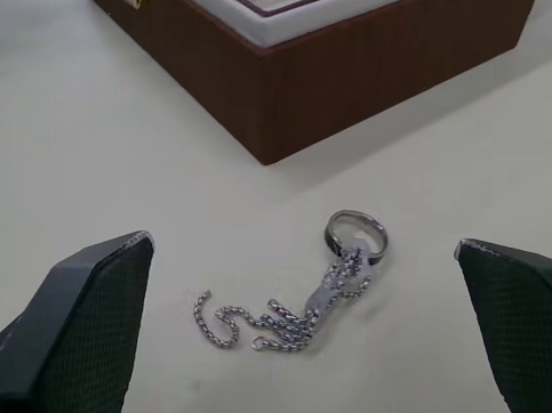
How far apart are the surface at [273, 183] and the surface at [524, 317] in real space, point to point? The Euclidean distance from the surface at [273, 183] to the surface at [524, 317] measures 0.118 meters.
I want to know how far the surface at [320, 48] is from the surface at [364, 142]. Straight-line distance, the surface at [320, 48] to the surface at [364, 142]: 0.053 meters.
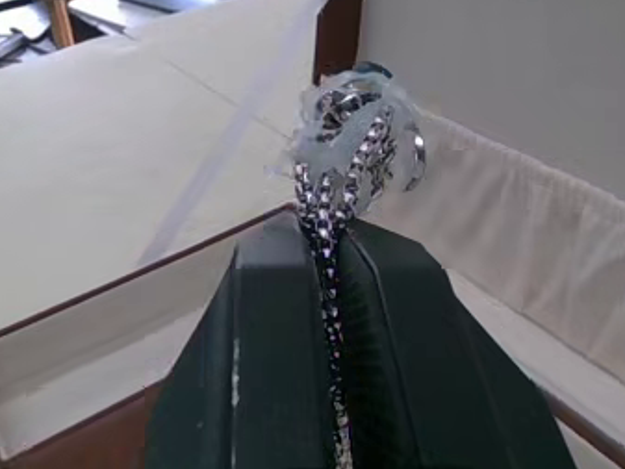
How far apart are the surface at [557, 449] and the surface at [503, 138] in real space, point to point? The Euclidean distance from the surface at [557, 449] to the surface at [503, 138] measures 0.208 meters.
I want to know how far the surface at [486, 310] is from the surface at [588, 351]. Straight-line distance, the surface at [486, 310] to the surface at [588, 351]: 0.039 meters.
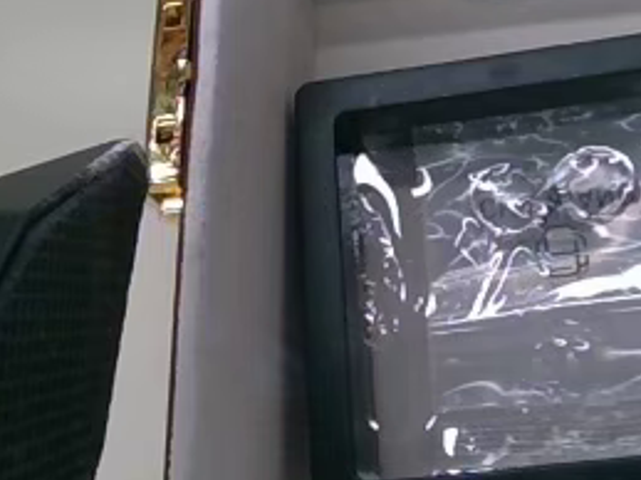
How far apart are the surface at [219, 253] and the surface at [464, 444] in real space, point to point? The Euclidean distance from the surface at [219, 253] to the surface at [464, 444] measures 0.051 meters.
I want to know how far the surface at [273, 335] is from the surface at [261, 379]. Straight-line distance, the surface at [273, 335] to the surface at [261, 379]: 0.009 meters.
